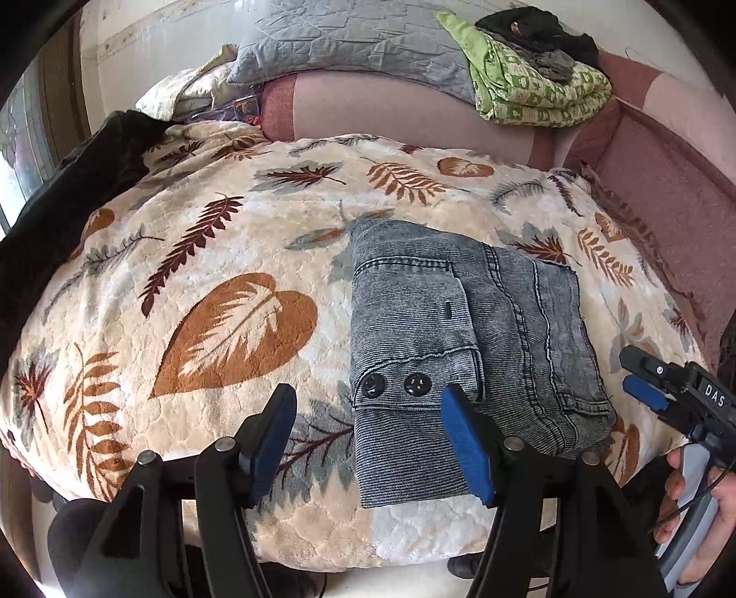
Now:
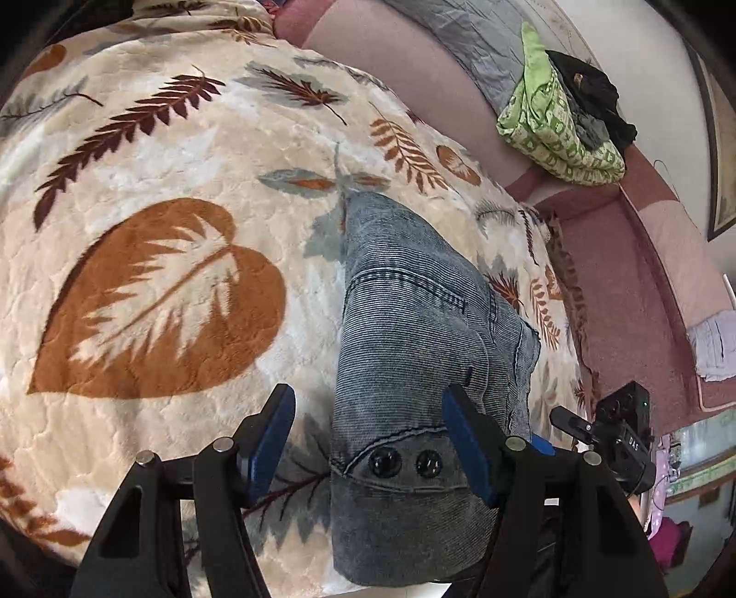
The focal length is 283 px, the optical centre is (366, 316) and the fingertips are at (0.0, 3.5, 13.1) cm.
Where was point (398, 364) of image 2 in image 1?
[378, 317]
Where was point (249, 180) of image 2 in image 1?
[279, 251]
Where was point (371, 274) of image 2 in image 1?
[358, 270]
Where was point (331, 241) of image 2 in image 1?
[348, 268]
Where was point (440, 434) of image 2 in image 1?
[427, 359]
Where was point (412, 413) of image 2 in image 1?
[397, 348]
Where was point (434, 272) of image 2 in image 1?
[407, 250]
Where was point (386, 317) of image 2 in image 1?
[367, 291]
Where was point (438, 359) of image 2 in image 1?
[413, 304]
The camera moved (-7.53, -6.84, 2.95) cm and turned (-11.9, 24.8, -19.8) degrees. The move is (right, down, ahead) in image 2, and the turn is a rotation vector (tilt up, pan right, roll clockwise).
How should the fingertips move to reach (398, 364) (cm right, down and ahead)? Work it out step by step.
In image 1: (378, 317)
Lens distortion: small
With the camera's turn undone = (378, 317) rotated by (11.9, -24.8, 19.8) degrees = (260, 237)
Disparity in x = 260 - 398 = -138 px
Pixels from centre = 260 - 366 = -106 px
Depth = (focal length * move right - pixels from centre * move ahead) / disparity = (283 * (-7.53) - (-106) * 2.95) / (-138) = (-2130.99 - (-312.7)) / (-138) = -1818.29 / (-138) = 13.2 cm
Right of the camera = (x - centre x) * depth / focal length = (398 - 366) * 13.2 / 283 = 1.5 cm
Down from the camera = (y - centre y) * depth / focal length = (364 - 316) * 13.2 / 283 = 2.2 cm
Offset = (right, down, depth) - fingertips = (1.5, 2.2, 13.2) - (0.0, 3.5, 13.1) = (1.5, -1.3, 0.1) cm
If I closed now, would that point be between the fingertips? maybe
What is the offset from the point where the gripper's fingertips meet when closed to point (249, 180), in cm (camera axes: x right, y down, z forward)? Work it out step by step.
In image 1: (279, 251)
Lens distortion: too large to triangulate
Depth: about 17.4 cm
Right of the camera: about -8.5 cm
Down from the camera: about -9.8 cm
Offset = (right, down, depth) - fingertips = (-8.5, -9.8, 17.4) - (0.0, 3.5, 13.1) = (-8.5, -13.3, 4.3) cm
If I closed now, would that point be between the fingertips? no
